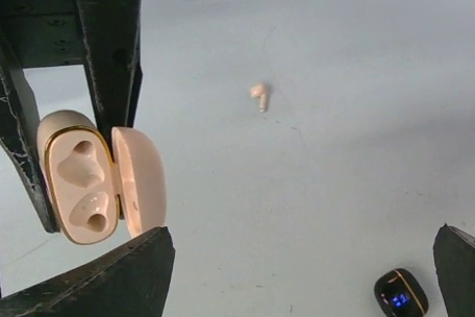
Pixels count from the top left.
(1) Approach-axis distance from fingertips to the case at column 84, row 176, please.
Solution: 29 mm
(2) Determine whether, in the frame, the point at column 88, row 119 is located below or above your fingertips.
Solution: above
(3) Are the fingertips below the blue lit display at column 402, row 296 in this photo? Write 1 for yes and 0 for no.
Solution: 0
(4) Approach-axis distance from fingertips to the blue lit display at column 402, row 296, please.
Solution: 108 mm
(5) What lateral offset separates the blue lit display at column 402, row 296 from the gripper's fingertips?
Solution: right 94 mm
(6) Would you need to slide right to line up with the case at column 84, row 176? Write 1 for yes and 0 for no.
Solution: 0
